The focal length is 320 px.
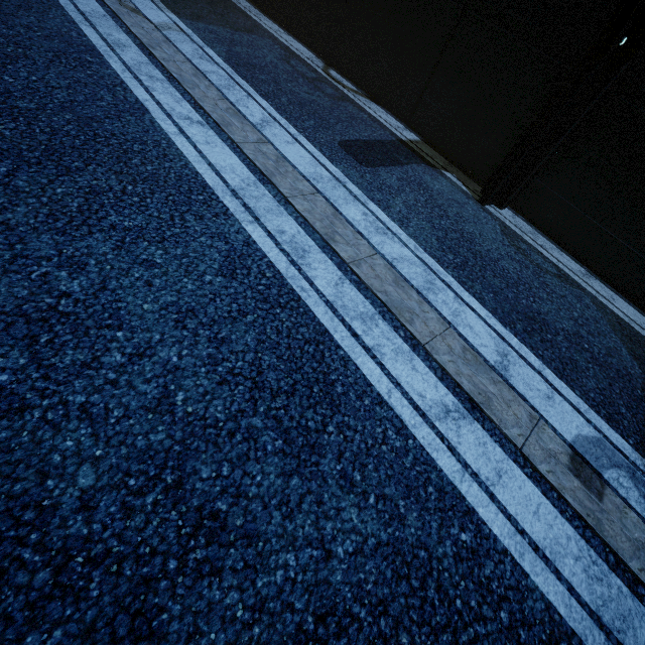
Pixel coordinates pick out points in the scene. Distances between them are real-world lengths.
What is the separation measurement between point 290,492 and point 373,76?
370 inches

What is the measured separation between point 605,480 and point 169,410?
157 inches

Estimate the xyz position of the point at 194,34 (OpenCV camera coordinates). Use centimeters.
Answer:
(-263, -590, 661)

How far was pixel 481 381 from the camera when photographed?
10.8 ft

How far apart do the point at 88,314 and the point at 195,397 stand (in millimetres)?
1005

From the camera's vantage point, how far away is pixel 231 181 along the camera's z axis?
12.9 feet

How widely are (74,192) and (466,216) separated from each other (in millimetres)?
5615

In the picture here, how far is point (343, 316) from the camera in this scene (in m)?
3.21

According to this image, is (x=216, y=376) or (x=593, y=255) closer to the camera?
(x=216, y=376)

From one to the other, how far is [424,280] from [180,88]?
189 inches

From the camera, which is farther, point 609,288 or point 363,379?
point 609,288

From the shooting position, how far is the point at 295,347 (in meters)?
2.79

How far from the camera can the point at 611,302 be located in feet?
18.3

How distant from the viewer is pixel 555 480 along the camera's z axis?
2848 millimetres

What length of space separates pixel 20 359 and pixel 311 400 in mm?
1925

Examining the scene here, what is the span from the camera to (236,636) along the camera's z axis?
162 cm

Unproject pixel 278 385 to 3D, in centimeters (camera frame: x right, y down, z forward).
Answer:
(-34, 49, 252)

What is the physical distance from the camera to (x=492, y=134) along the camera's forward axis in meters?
6.57

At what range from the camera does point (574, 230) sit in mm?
6125

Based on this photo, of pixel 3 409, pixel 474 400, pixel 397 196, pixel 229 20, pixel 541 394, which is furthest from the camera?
pixel 229 20

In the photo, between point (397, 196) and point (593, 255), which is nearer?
point (397, 196)

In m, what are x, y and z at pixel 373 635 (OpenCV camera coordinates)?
(0.28, 1.75, 1.80)

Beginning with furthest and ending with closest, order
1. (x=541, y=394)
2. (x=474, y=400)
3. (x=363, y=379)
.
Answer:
(x=541, y=394) → (x=474, y=400) → (x=363, y=379)
